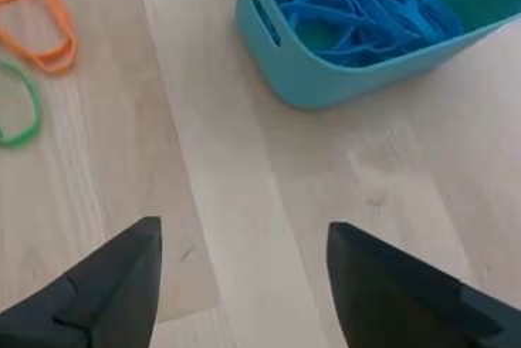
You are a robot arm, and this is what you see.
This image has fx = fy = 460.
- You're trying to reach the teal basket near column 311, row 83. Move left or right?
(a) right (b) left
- a
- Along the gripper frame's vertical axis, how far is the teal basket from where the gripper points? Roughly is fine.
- Up 10 millimetres.
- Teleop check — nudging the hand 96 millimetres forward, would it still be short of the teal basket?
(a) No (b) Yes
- b
